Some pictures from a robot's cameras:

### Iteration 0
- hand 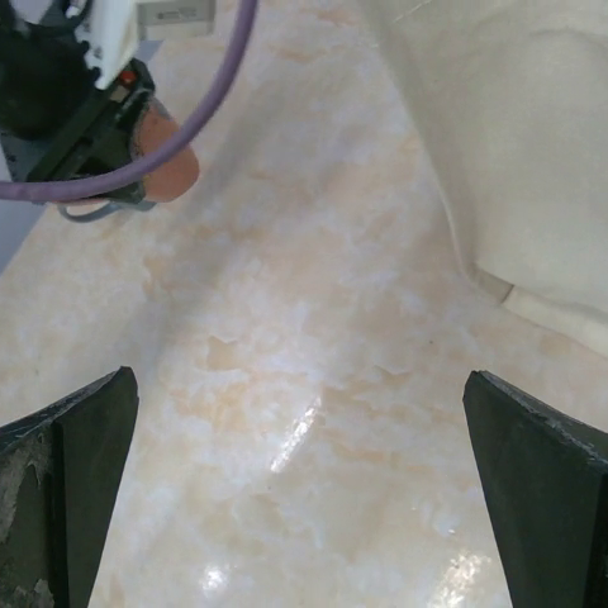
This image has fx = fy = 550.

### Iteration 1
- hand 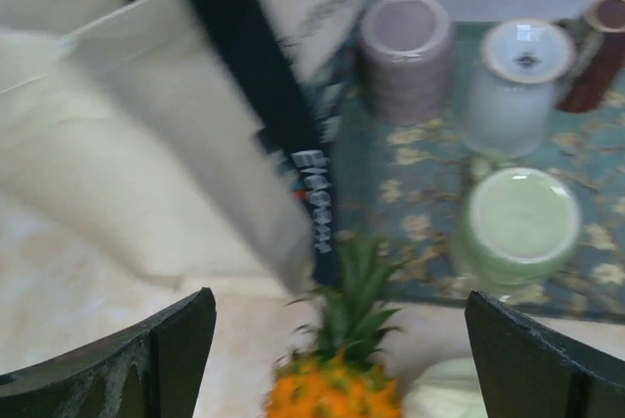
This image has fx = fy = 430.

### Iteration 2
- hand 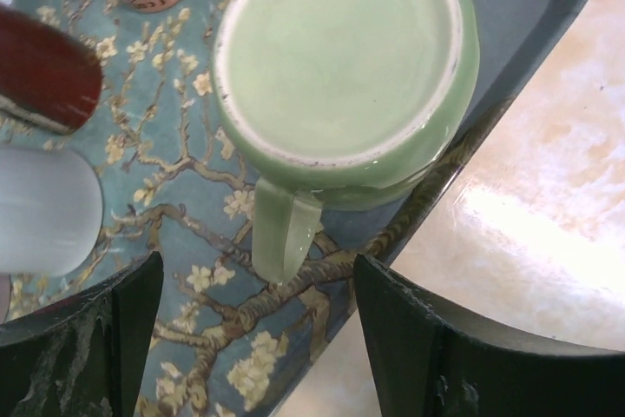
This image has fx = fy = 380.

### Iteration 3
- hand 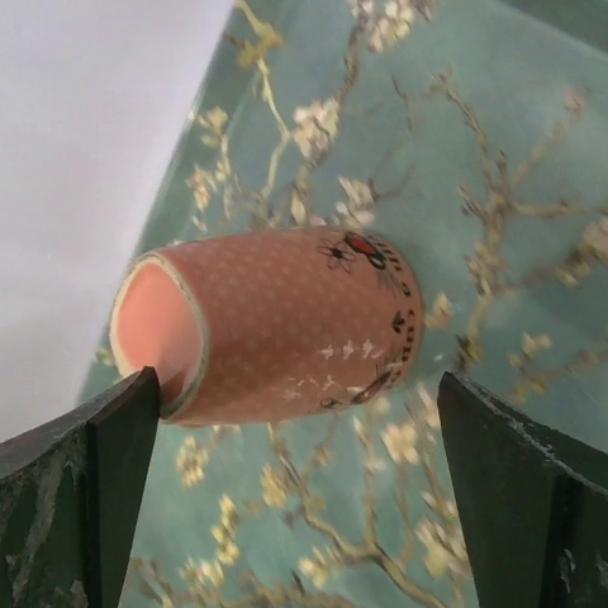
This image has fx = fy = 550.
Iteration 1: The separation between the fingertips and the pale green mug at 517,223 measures 193 mm.
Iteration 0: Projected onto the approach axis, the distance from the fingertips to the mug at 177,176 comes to 261 mm.
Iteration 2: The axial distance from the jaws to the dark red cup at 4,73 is 106 mm.
